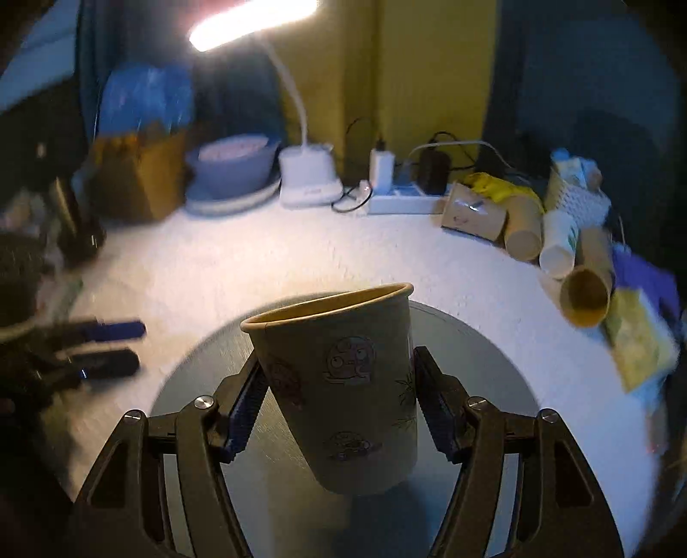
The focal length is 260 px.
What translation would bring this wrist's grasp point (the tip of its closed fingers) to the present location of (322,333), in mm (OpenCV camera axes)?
(-7, -20, -49)

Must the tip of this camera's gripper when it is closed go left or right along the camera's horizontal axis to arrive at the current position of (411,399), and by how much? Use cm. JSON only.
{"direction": "right", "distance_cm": 2.8}

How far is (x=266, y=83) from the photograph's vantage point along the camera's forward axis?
1.120ft

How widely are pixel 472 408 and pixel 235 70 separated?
1.849ft

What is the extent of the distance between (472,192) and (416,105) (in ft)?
0.533

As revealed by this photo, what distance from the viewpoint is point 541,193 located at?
1.169 feet

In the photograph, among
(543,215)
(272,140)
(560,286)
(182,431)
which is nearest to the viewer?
(182,431)

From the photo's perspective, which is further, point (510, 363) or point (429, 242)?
point (429, 242)

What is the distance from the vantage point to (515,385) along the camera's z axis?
0.571 ft

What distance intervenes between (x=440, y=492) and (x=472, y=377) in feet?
0.322

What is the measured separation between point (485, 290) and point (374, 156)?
0.247 meters

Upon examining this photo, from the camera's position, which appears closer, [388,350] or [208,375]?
[388,350]

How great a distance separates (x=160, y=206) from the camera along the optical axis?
36.0 cm

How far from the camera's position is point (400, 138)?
1.216ft

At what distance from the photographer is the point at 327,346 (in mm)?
80

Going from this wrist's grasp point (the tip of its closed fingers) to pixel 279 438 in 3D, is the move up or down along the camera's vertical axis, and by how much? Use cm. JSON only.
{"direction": "down", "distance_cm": 7.2}

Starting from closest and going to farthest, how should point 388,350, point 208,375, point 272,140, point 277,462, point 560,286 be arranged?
point 388,350
point 277,462
point 208,375
point 560,286
point 272,140

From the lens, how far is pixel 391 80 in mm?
309

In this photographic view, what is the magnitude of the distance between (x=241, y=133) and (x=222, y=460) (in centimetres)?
54.9

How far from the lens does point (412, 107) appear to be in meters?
0.334

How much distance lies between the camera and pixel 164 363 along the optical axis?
7.63 inches

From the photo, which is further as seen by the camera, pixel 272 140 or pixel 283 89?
pixel 272 140

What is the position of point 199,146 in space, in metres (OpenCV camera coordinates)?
(-0.268, -0.255, 0.403)

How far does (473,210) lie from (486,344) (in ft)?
0.615

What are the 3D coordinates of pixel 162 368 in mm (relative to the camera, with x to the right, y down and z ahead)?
(-160, 79, 190)

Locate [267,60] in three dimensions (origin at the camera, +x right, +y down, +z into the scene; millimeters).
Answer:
(-117, -355, 302)

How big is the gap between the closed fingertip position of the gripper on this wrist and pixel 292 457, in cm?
8.9
